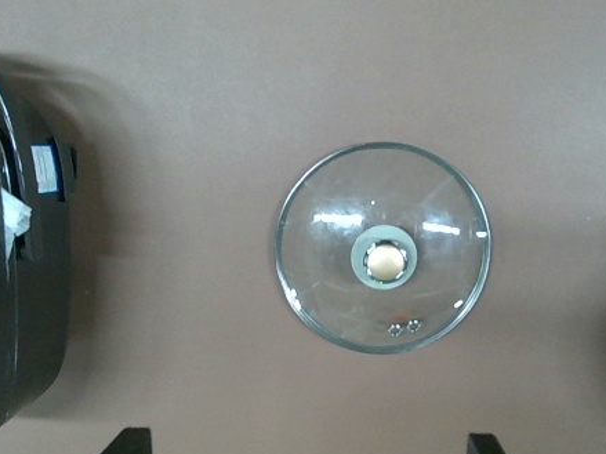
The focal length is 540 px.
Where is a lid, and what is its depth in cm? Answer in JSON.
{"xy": [384, 233], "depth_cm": 56.1}
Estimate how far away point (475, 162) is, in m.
0.58
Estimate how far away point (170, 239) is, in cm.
60.6
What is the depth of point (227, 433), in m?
0.65
